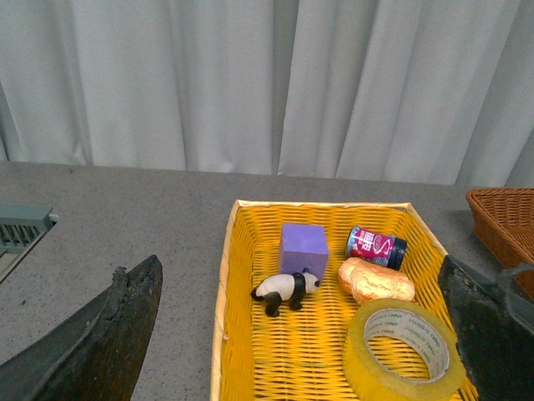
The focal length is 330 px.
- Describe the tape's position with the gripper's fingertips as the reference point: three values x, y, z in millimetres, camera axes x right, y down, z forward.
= (138, 110, 272)
